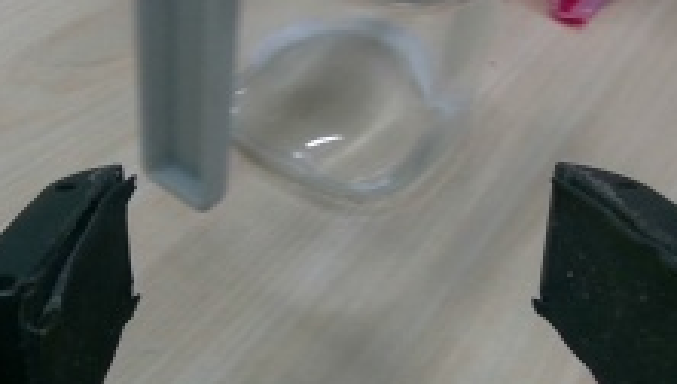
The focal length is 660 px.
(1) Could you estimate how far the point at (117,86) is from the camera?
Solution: Estimated at 20.9 cm.
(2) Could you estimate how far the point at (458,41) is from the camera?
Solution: Estimated at 24.7 cm.
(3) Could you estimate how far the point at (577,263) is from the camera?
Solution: Estimated at 9.5 cm.
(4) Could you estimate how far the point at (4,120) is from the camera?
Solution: Estimated at 19.2 cm.
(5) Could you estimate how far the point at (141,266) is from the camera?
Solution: Estimated at 16.5 cm.
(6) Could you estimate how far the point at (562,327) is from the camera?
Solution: Estimated at 10.1 cm.
